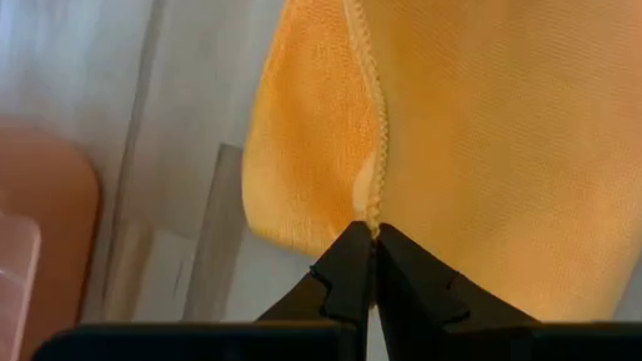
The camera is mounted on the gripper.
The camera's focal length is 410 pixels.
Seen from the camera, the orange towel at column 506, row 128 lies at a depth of eighteen centimetres.
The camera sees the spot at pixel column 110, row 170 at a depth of twenty-one centimetres.
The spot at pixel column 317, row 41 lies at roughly eighteen centimetres from the camera.
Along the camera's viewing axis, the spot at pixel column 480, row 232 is nineteen centimetres out.
